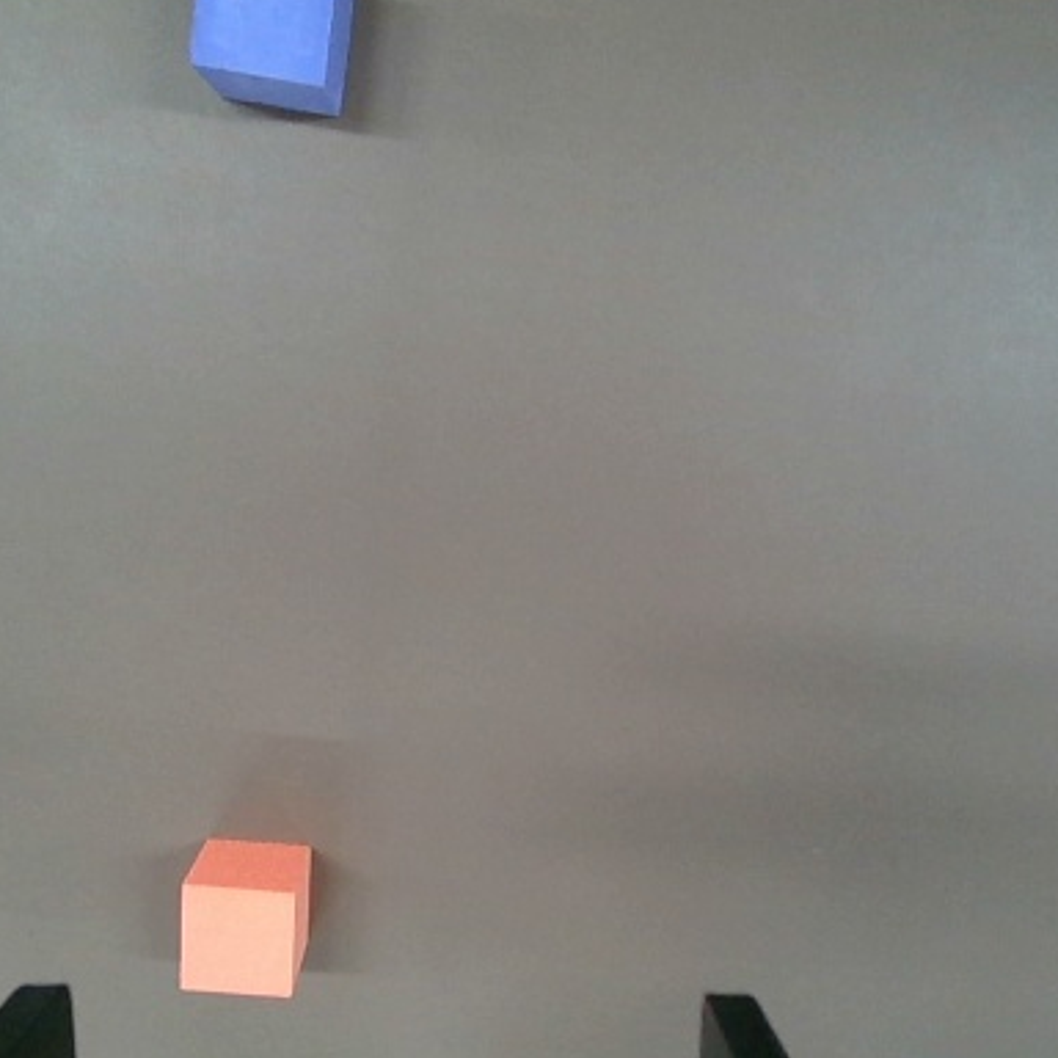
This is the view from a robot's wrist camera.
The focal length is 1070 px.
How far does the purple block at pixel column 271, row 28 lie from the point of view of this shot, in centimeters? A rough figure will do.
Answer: Close to 45 centimeters.
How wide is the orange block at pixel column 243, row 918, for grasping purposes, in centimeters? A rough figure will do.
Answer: Probably around 7 centimeters.
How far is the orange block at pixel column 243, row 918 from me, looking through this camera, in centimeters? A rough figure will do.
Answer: I'd estimate 57 centimeters.
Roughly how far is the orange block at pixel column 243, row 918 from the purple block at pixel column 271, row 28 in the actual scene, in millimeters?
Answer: Just about 428 millimeters.
